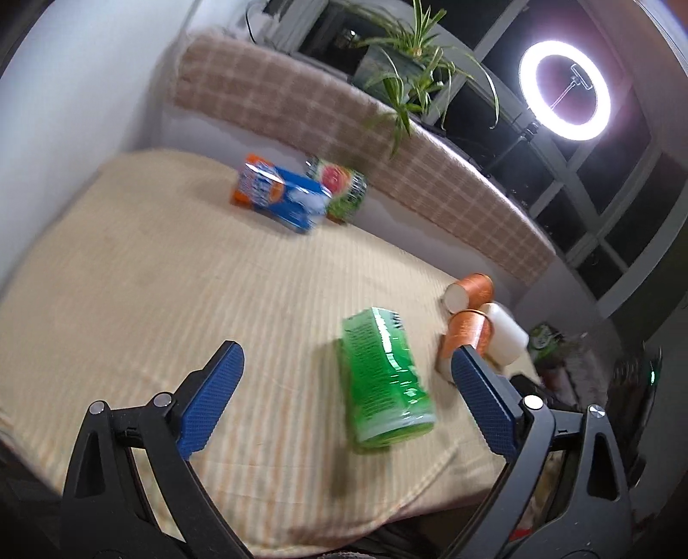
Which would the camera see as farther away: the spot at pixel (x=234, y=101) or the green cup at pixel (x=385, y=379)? The spot at pixel (x=234, y=101).
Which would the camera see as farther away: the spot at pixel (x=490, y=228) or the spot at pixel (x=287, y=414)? The spot at pixel (x=490, y=228).
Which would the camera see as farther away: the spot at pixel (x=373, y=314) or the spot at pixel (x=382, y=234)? The spot at pixel (x=382, y=234).
